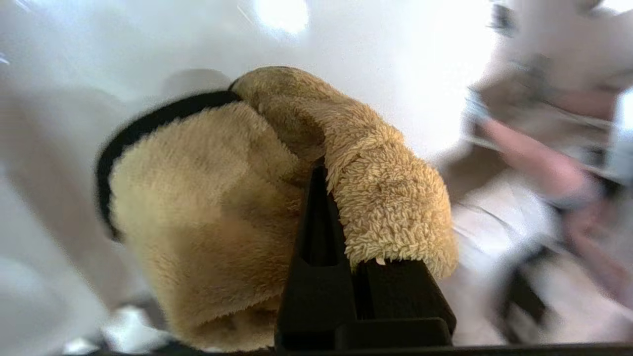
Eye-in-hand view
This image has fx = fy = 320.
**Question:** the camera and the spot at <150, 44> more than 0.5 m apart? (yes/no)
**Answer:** no

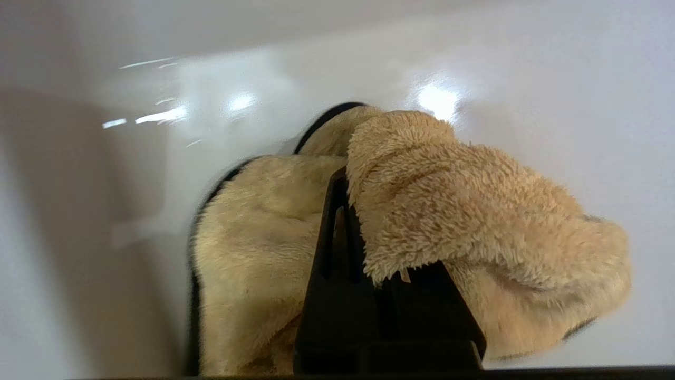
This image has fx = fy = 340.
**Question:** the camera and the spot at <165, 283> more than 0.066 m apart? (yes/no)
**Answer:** yes

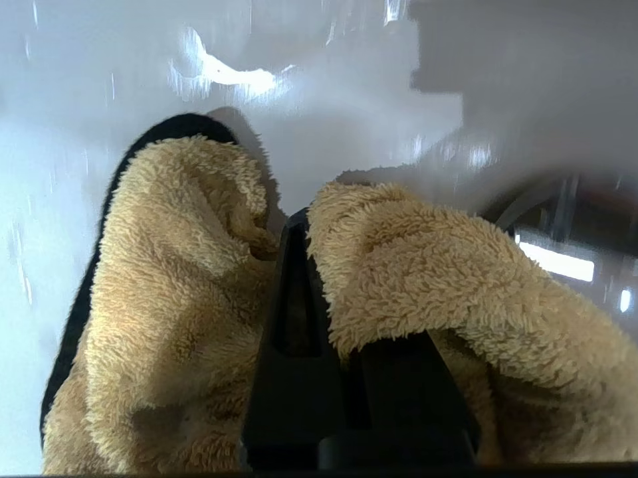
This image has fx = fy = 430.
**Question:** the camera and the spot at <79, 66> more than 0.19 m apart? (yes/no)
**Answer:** no

